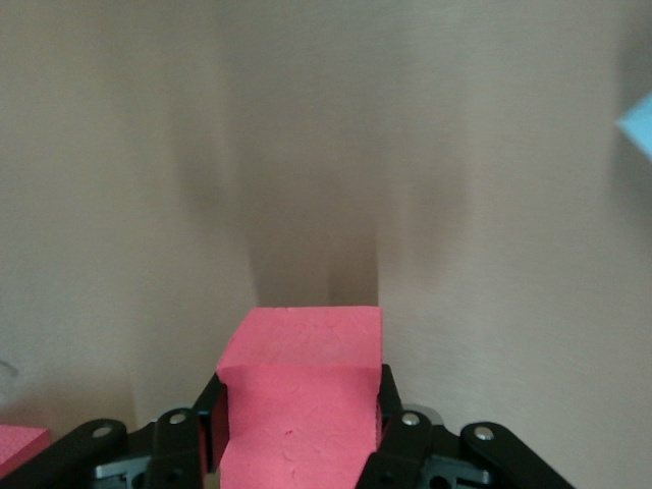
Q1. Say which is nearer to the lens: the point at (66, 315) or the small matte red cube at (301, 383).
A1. the small matte red cube at (301, 383)

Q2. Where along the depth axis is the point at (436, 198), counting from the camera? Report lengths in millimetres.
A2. 189 mm

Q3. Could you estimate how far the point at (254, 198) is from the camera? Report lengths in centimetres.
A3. 20.7 cm

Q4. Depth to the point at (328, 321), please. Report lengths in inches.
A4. 6.7 in

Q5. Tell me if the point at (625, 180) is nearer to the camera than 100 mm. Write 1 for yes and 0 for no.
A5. 0

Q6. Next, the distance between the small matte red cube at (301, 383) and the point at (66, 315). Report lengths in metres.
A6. 0.187 m

